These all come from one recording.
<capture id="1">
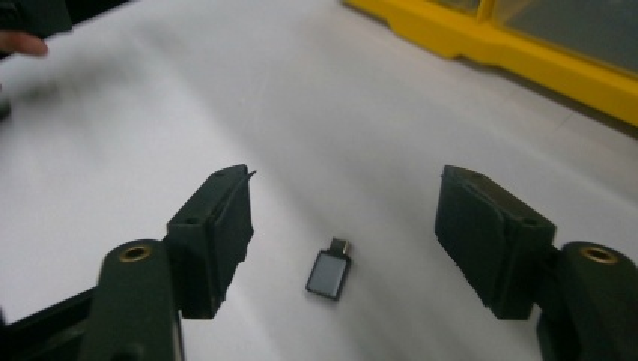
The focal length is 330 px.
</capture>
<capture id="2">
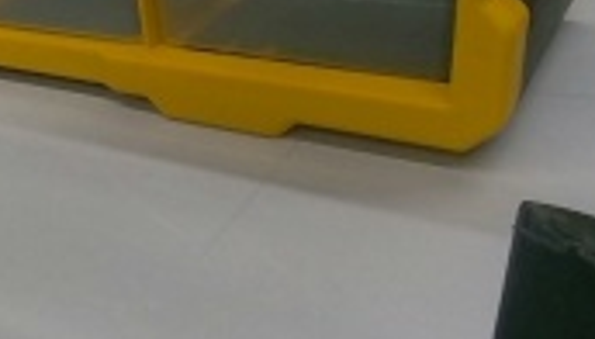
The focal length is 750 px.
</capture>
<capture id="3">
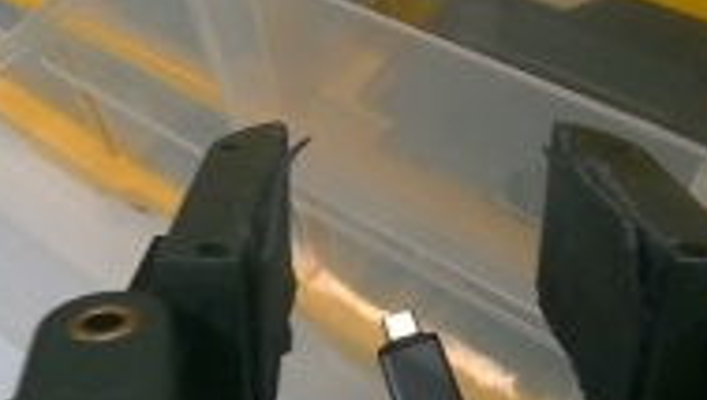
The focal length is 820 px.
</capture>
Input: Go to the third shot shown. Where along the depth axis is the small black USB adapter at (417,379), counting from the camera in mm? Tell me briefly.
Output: 175 mm or so.
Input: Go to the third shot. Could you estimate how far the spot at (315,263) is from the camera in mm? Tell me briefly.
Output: It's 301 mm away.
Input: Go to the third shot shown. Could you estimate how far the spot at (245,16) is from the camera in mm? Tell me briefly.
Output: It's about 169 mm away.
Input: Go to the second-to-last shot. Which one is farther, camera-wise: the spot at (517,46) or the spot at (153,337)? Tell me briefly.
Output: Looks like the spot at (517,46).
